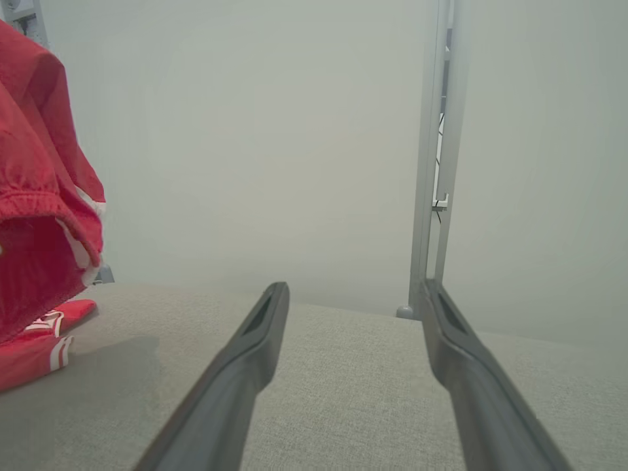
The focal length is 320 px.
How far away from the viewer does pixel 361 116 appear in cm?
64.9

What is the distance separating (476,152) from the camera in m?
0.580

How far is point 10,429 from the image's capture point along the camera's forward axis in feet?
0.914

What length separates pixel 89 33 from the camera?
837 mm

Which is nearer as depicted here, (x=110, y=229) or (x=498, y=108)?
(x=498, y=108)

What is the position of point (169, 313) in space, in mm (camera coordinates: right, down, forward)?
(-198, 109, 458)

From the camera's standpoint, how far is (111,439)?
25.1 centimetres

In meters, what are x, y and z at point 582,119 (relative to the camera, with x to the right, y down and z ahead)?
(0.447, -0.196, 0.500)

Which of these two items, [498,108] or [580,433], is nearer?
[580,433]

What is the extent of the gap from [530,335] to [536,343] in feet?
0.975

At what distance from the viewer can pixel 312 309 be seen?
449mm

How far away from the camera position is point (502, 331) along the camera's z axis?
0.620 m

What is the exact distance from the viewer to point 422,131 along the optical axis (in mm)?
611

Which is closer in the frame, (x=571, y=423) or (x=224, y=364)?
(x=224, y=364)

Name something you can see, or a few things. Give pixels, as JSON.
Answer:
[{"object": "garment", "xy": [2, 195]}]

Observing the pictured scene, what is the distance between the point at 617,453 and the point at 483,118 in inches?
20.79

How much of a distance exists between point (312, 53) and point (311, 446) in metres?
0.669

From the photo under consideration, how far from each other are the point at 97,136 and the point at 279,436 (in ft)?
3.116
